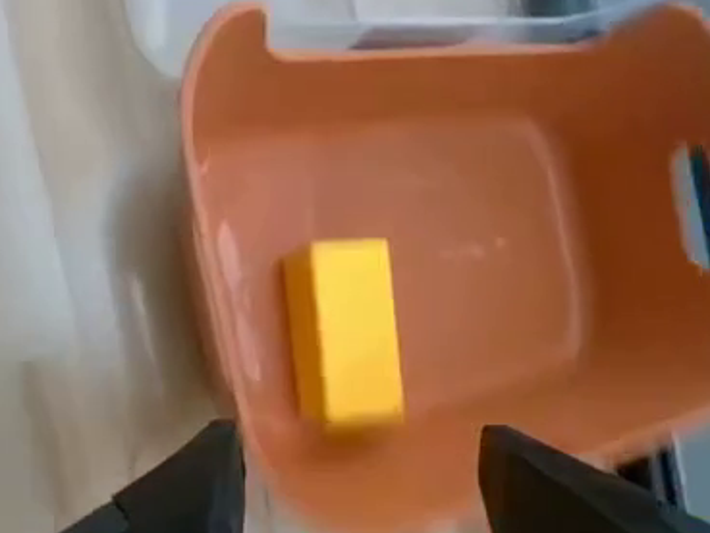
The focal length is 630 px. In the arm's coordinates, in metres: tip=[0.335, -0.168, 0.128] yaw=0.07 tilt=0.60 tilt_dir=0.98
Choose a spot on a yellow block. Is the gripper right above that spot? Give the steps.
Yellow block: at (342, 329)
Where the gripper would land: (201, 426)
Gap right in the image ≈ 0.043 m
Gap up in the image ≈ 0.034 m
Image right, in the arm's axes = (cos(yaw), sin(yaw)) = (cos(0.07), sin(0.07)) = (0.998, 0.070)
Image up, in the arm's axes = (-sin(yaw), cos(yaw)) = (-0.070, 0.998)
Move = gap right × image right + gap up × image up = 0.043 × (0.998, 0.070) + 0.034 × (-0.070, 0.998) = (0.041, 0.037) m
Goal = tip + move = (0.335, -0.168) + (0.041, 0.037) = (0.376, -0.131) m
Distance to move = √(0.041² + 0.037²) = 0.055 m
Lined up (within 0.02 m)? 0.055 ≥ 0.02, so no
